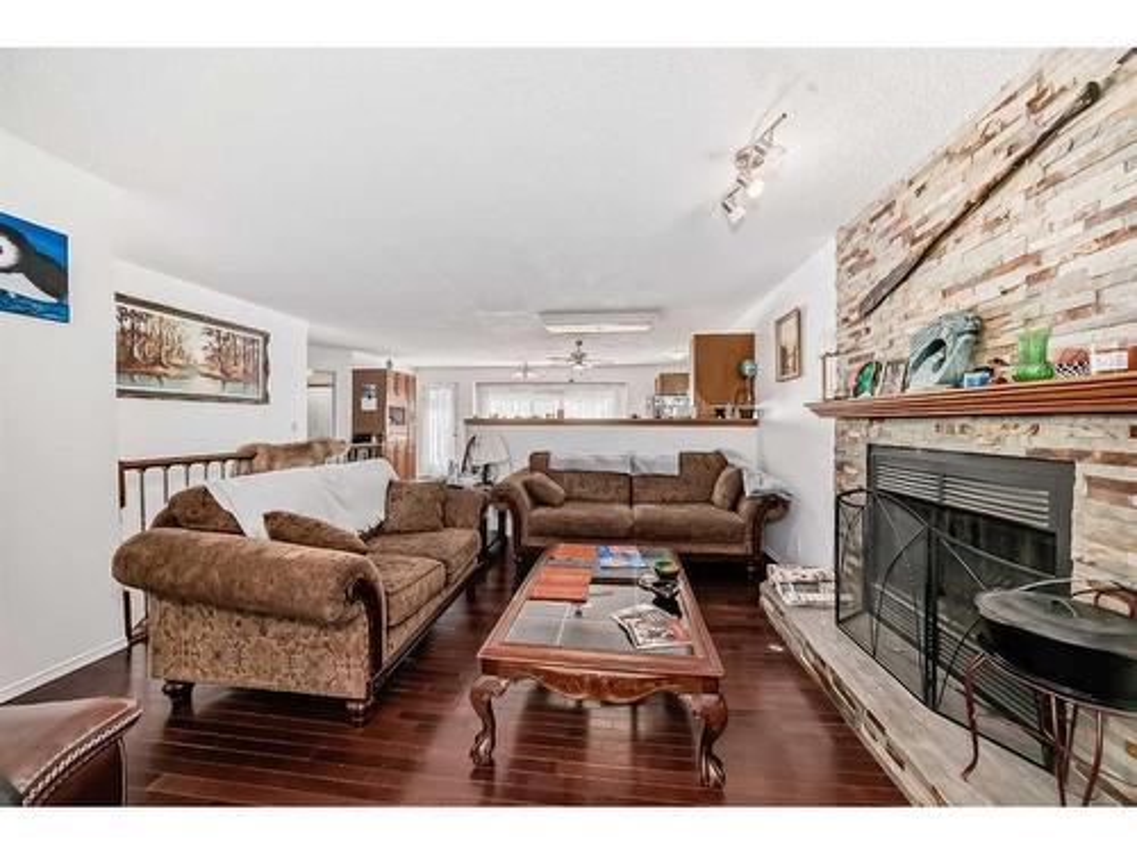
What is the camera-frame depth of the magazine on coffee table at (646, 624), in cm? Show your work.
Edges: (612, 614), (690, 645)
Real size across the view ≈ 31.2 cm
Size in the image = √((690 - 612)² + (645 - 614)²) = 84 px
Focal length ≈ 480 px
Distance from the camera = focal length · real size / size in the image = 480 · 31.2 / 84 = 178.3 cm
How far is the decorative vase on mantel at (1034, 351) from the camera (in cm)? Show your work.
Edges: (1032, 328), (1032, 381)
Real size across the view ≈ 15.7 cm
Size in the image = 381 - 328 = 53 px
Distance from the camera = focal length · real size / size in the image = 480 · 15.7 / 53 = 142.2 cm
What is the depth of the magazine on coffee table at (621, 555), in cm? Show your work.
Edges: (596, 559), (646, 561)
Real size across the view ≈ 28.1 cm
Size in the image = √((646 - 596)² + (561 - 559)²) = 50 px
Distance from the camera = focal length · real size / size in the image = 480 · 28.1 / 50 = 269.8 cm
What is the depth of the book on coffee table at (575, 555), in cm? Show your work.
Edges: (547, 554), (596, 556)
Real size across the view ≈ 27.6 cm
Size in the image = √((596 - 547)² + (556 - 554)²) = 49 px
Distance from the camera = focal length · real size / size in the image = 480 · 27.6 / 49 = 270.4 cm
